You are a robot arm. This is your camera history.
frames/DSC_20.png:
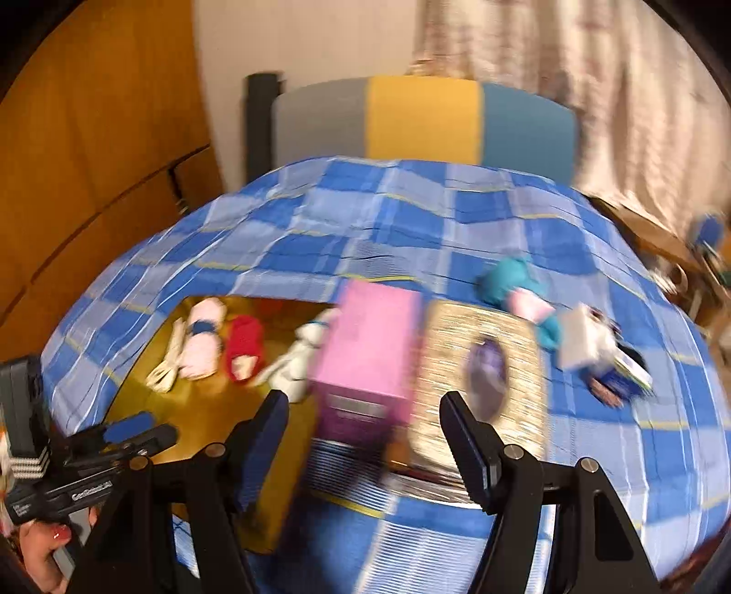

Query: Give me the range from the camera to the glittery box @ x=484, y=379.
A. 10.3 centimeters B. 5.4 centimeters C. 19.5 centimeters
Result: C
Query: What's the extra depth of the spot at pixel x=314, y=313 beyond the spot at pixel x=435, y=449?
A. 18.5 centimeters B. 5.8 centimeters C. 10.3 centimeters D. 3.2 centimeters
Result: A
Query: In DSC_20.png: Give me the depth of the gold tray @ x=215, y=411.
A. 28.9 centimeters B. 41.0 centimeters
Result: A
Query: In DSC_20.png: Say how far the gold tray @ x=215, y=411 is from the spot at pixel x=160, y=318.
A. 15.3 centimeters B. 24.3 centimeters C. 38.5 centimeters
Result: B
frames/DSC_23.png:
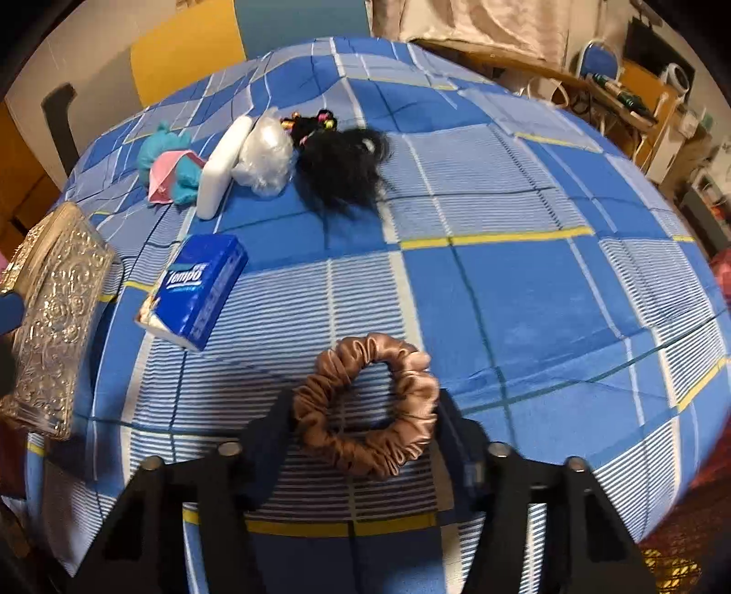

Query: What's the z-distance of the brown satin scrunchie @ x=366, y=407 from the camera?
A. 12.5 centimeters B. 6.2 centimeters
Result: A
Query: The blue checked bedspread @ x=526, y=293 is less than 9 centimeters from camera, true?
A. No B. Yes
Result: A
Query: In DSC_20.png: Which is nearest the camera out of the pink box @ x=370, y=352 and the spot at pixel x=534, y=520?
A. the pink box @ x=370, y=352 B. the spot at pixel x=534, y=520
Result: B
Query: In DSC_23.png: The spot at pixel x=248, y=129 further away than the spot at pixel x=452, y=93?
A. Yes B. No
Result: B
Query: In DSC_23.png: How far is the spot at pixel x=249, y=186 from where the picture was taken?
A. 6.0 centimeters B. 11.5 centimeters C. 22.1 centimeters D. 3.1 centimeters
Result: C
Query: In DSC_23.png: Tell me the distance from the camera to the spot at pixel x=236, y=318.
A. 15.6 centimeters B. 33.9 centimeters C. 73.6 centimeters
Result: A
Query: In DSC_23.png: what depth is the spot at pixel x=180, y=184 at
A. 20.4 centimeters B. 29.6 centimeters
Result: A
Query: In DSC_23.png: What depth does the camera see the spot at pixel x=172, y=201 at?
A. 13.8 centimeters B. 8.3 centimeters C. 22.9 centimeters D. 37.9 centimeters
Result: C
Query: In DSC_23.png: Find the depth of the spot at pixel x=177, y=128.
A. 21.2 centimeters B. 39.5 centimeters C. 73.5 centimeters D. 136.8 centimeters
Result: B
